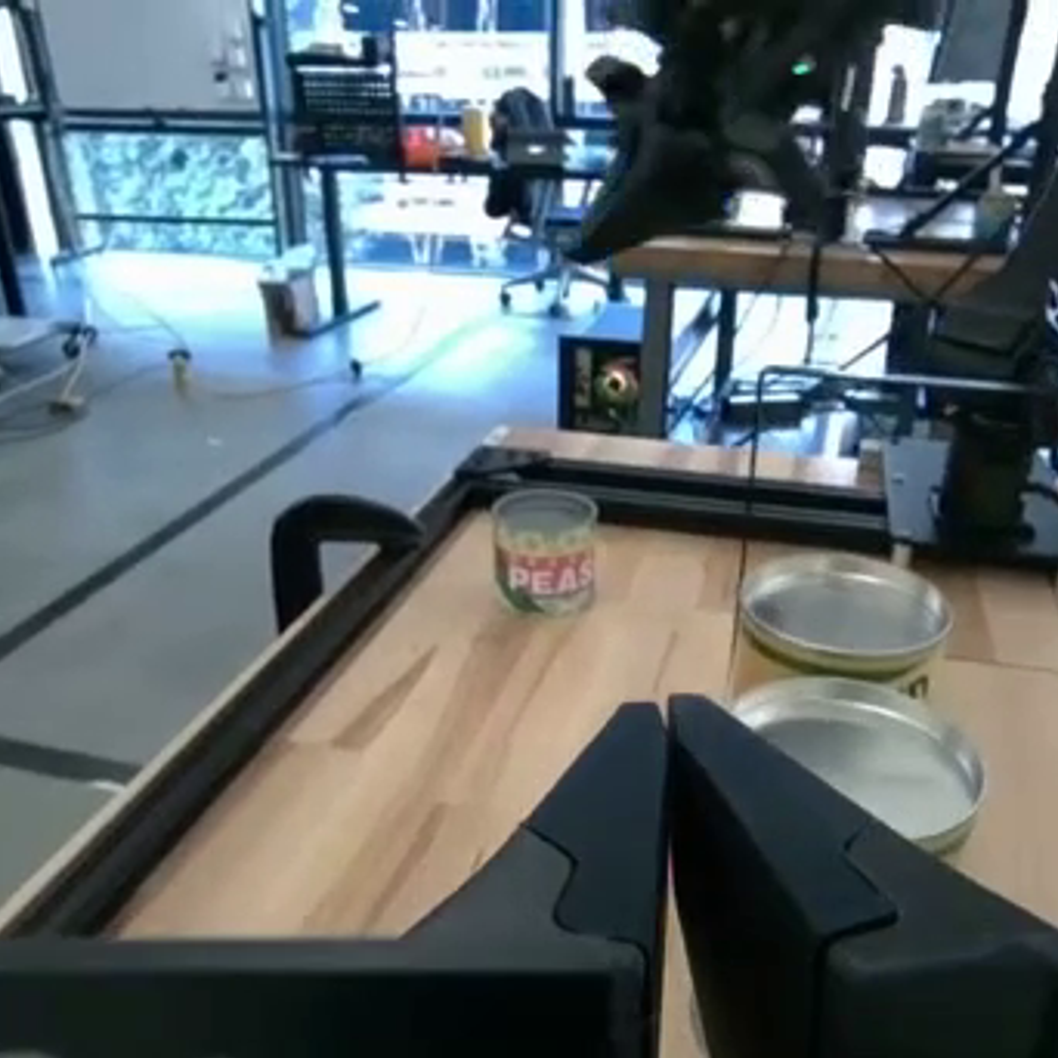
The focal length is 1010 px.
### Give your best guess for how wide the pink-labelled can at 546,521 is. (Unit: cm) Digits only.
6.0

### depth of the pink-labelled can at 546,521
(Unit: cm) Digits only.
60.7

